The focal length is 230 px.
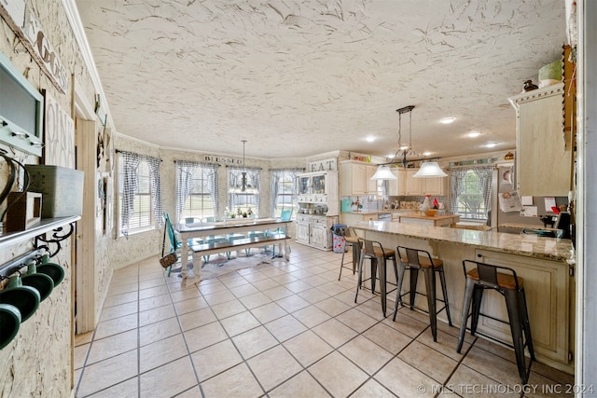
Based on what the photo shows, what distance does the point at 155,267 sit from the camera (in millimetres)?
4371

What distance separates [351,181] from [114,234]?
16.4 feet

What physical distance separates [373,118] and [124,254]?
5.10m

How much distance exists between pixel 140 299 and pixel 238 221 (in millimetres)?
2141

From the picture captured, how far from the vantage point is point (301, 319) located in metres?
2.56

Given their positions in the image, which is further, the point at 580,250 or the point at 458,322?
the point at 458,322

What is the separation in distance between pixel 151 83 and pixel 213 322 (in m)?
2.62

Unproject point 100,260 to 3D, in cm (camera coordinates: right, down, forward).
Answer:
(-237, 74, 270)

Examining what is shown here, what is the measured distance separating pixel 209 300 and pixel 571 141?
3.81 metres

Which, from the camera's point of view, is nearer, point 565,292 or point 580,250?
point 580,250

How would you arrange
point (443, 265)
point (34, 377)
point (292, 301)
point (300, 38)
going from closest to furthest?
point (34, 377) → point (300, 38) → point (443, 265) → point (292, 301)

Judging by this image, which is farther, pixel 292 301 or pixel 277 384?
pixel 292 301

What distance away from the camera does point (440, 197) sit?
660cm

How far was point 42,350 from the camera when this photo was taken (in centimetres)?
109

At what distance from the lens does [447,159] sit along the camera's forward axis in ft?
21.3

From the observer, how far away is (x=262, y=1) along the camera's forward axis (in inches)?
53.4

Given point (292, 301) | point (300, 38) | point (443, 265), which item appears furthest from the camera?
point (292, 301)

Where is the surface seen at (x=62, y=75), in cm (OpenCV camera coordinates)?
(-141, -74, 135)

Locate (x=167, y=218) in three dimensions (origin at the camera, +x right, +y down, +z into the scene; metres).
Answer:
(-2.31, 0.35, 3.99)

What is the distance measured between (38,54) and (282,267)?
157 inches

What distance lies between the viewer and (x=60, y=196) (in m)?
0.88

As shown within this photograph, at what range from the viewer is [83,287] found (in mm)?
2279

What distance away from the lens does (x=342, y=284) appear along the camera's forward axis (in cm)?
351
